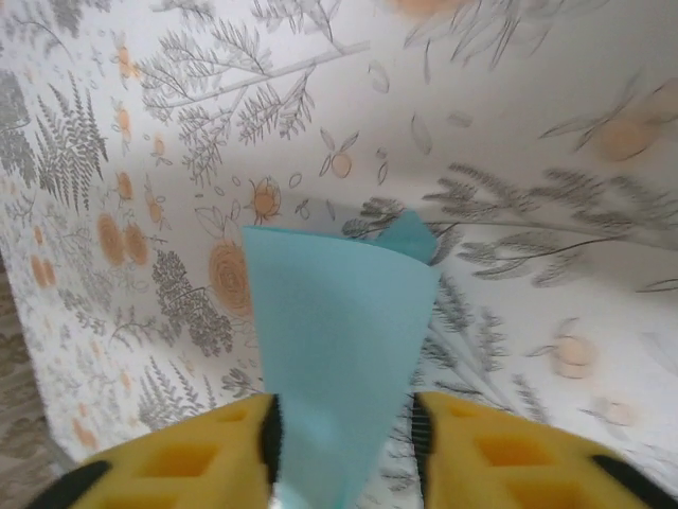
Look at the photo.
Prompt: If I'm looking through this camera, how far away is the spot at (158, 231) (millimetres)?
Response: 259 mm

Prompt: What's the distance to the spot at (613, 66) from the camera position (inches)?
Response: 3.9 in

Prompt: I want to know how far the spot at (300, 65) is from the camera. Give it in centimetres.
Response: 15.9 cm

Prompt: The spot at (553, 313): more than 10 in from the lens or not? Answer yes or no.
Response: no

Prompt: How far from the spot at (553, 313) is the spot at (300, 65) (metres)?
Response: 0.125 m

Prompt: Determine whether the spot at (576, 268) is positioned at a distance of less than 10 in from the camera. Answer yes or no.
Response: yes

